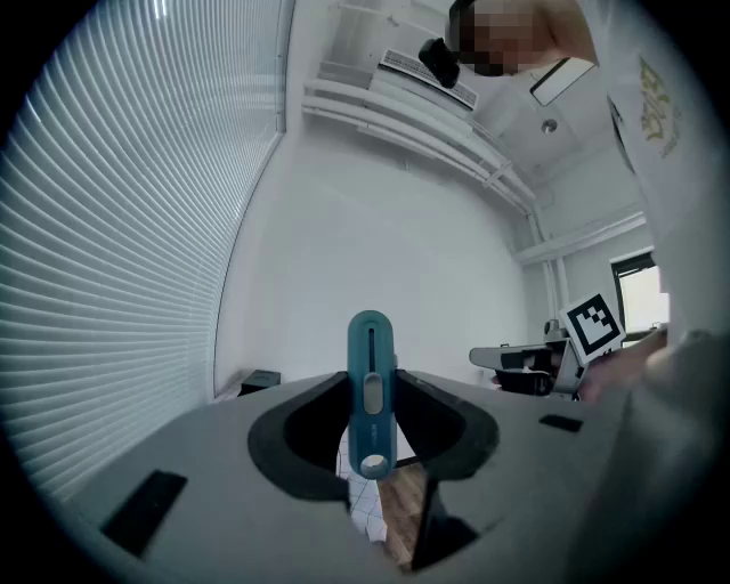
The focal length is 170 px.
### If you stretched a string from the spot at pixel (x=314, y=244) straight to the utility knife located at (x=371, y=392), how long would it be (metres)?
The distance is about 1.099 m.

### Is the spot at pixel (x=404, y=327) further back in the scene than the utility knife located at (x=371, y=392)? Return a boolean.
true

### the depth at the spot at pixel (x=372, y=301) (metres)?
Looks like 1.120 m.

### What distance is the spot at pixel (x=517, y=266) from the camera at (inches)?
Looks like 70.1 in.

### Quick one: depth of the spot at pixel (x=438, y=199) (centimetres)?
Estimated at 152.0 cm.

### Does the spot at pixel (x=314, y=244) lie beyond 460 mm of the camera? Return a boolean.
true

